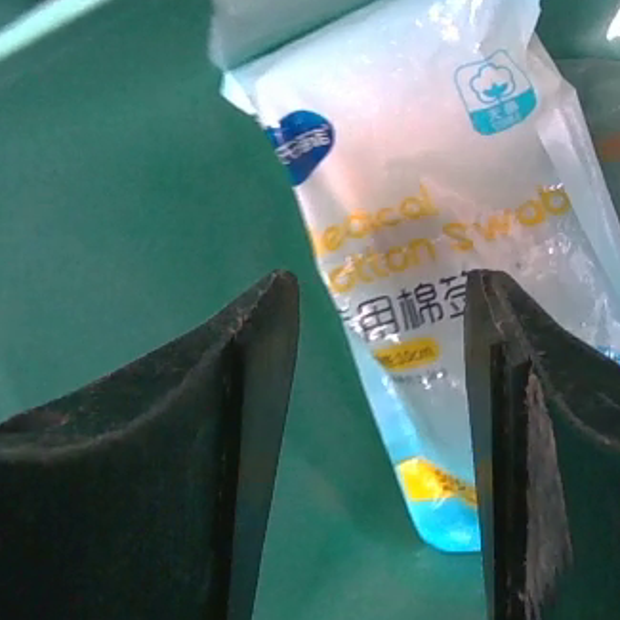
| the swab bag at (439, 155) along-axis offset from the gripper tips | 28 millimeters |
| the swab bag at (439, 155) lateral position vs fingertips | right by 13 millimeters |
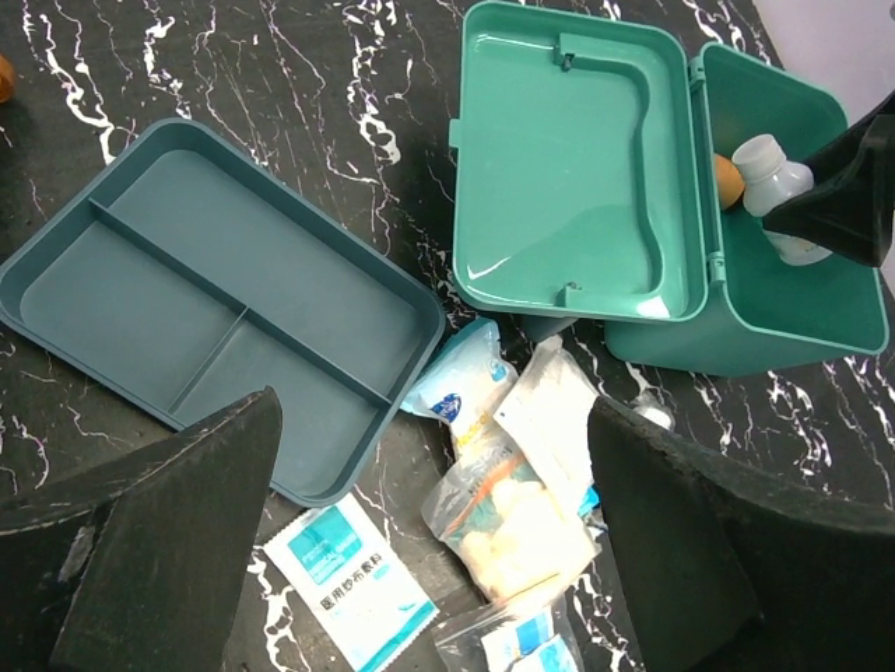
| the insert tray at (210, 301) along-axis offset from the gripper tips | 150 millimeters |
| the insert tray at (210, 301) lateral position vs fingertips | left by 138 millimeters |
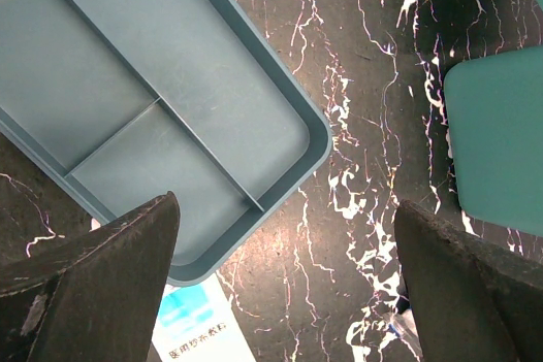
| the diagonal insert tray at (142, 102) along-axis offset from the gripper tips | 119 millimeters |
| the diagonal insert tray at (142, 102) lateral position vs fingertips | left by 97 millimeters |
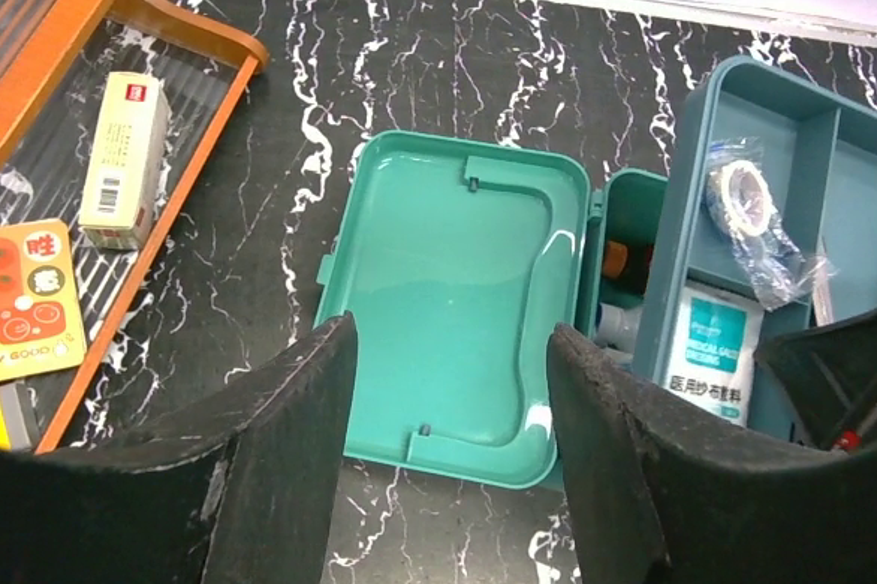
| the divided insert tray at (849, 183) along-axis offset from the gripper tips | 162 millimeters |
| the small medicine box at (123, 153) lateral position vs fingertips | left by 223 millimeters |
